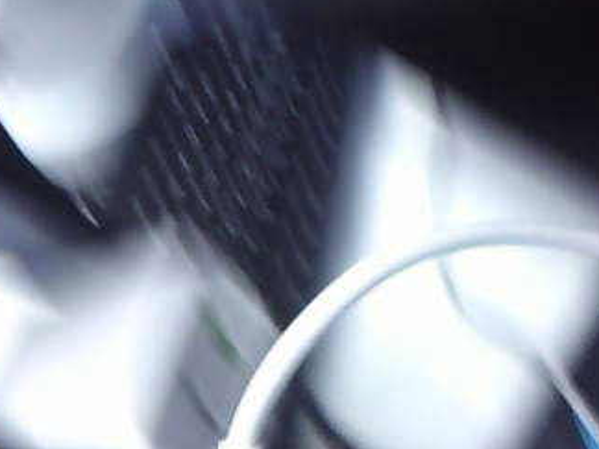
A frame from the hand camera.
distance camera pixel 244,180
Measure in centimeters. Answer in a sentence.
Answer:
The image puts pixel 244,180 at a depth of 48 centimetres.
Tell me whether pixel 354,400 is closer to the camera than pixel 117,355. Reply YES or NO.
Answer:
NO
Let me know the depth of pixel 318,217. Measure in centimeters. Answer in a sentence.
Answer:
From the look of it, pixel 318,217 is 45 centimetres from the camera.
